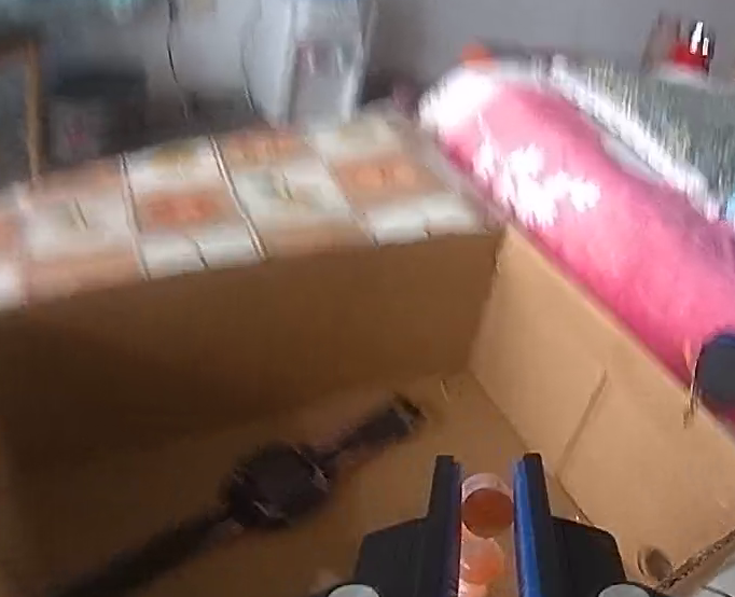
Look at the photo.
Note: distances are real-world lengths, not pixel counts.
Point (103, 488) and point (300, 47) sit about 157.1 cm from each other.
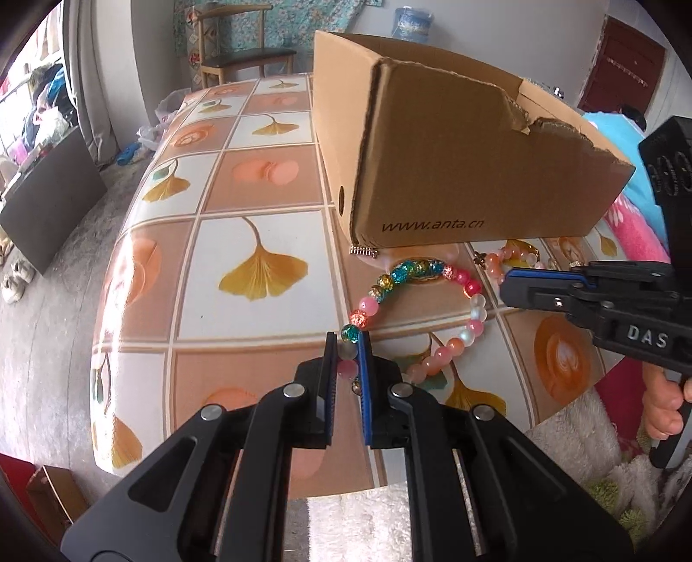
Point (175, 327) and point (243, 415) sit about 8.5 cm from each other.
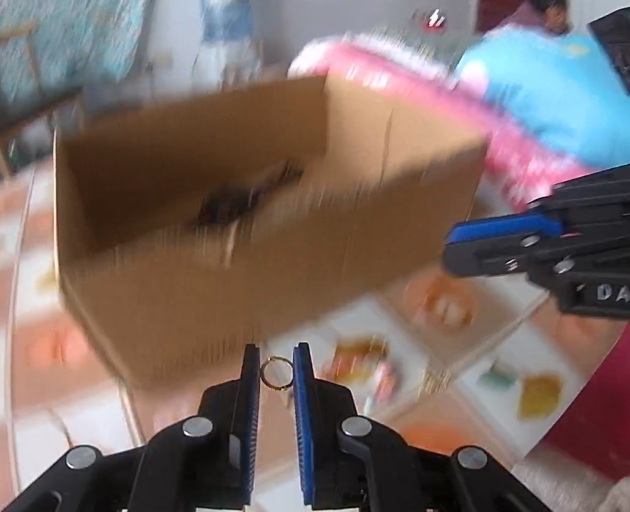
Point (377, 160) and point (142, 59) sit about 174.3 cm from each other.
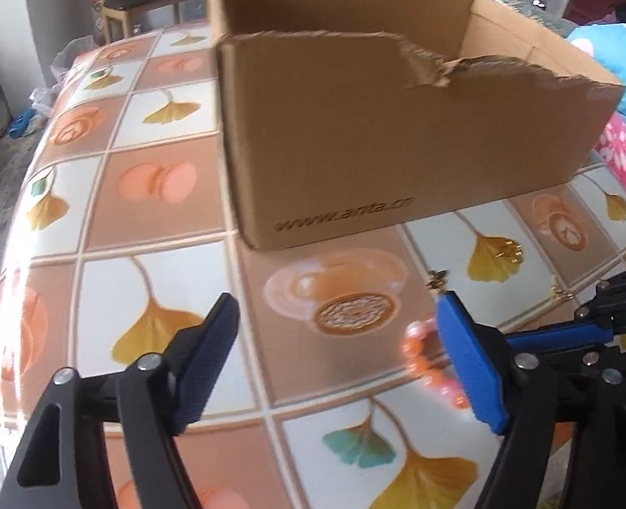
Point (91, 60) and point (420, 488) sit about 57.5 cm from each other.
